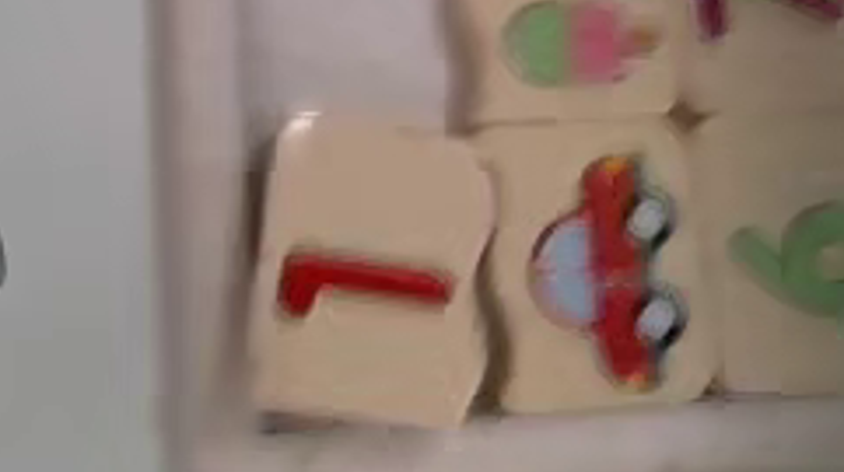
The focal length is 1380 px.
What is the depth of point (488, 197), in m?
0.170
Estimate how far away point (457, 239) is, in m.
0.169
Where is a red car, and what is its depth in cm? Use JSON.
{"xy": [593, 288], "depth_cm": 17.1}
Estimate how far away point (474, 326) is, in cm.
16.7
